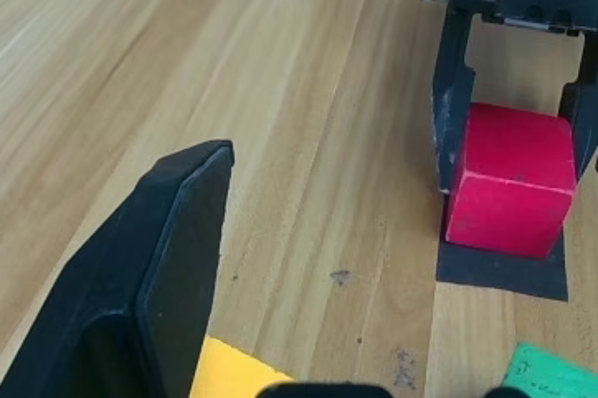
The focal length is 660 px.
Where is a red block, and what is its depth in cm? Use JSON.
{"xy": [514, 177], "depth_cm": 23.8}
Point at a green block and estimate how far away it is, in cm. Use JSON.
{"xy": [544, 375], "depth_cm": 18.2}
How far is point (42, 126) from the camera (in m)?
0.30
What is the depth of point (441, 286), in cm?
25.1
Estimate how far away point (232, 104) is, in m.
0.32
